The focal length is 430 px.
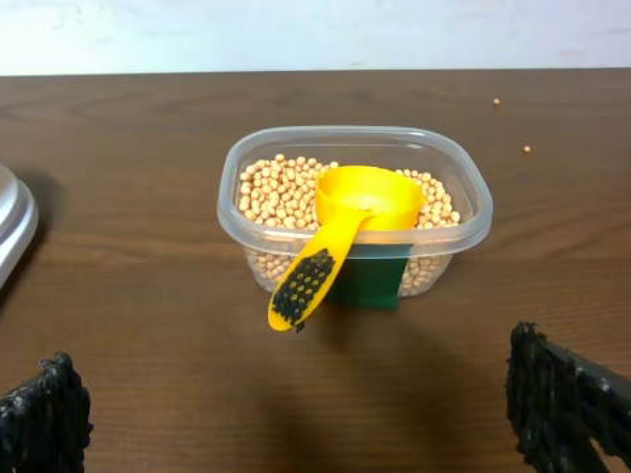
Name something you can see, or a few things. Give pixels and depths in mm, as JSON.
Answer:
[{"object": "scoop", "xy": [345, 230], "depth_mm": 220}]

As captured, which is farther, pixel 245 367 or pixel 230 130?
pixel 230 130

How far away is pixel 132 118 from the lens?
457 millimetres

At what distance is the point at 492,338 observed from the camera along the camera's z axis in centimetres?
27.1

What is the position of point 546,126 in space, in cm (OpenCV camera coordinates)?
(24.4, -11.7, 47.1)

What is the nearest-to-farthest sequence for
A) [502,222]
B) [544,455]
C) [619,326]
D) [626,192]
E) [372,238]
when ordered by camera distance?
1. [544,455]
2. [372,238]
3. [619,326]
4. [502,222]
5. [626,192]

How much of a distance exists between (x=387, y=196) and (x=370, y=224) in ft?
0.149

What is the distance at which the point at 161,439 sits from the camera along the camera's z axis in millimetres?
214

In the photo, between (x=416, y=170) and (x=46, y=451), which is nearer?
(x=46, y=451)

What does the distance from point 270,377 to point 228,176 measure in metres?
0.122

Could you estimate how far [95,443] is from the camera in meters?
0.210

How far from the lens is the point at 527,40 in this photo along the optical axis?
56.1 cm

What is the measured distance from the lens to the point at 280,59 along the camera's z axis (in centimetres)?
55.1

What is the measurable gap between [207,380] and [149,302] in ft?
0.237

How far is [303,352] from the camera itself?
0.256 meters

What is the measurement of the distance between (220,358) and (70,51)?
0.487m

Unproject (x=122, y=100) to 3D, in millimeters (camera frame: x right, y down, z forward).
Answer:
(-231, -163, 492)

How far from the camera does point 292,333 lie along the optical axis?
0.266 metres
